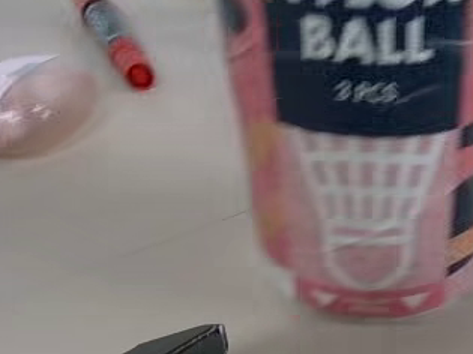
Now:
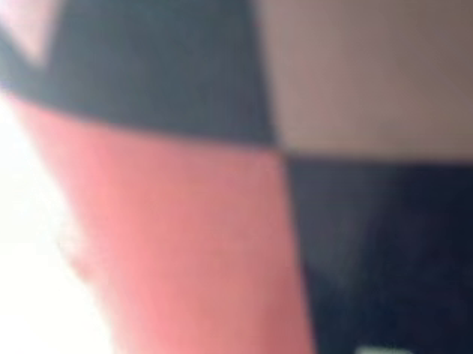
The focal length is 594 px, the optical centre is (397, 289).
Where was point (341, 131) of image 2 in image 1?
out of view
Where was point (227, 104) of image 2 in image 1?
out of view
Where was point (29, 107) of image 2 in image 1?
out of view
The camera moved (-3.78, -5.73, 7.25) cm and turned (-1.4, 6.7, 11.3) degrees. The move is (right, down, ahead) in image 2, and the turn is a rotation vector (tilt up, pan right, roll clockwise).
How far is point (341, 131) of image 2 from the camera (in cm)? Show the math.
In image 1: out of view, so can't triangulate
Estimated depth ~ 3.6 cm
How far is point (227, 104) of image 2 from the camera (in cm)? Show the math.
In image 1: out of view, so can't triangulate
Estimated depth ~ 3.6 cm
